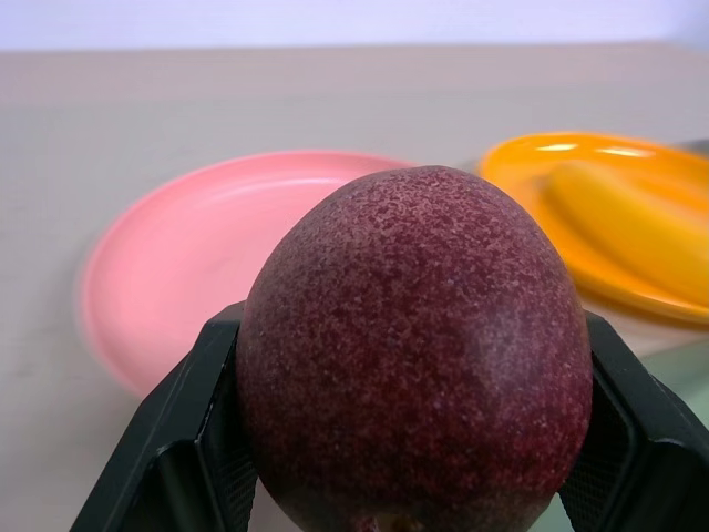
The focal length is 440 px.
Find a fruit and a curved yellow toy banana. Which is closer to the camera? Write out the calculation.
Fruit: at (414, 354), depth ≈ 5.5 cm
Curved yellow toy banana: at (658, 241), depth ≈ 21.3 cm
Depths: 5.5 < 21.3
Closer to the camera: fruit
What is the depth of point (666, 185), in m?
0.294
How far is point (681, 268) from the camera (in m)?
0.204
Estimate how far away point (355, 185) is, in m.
0.074
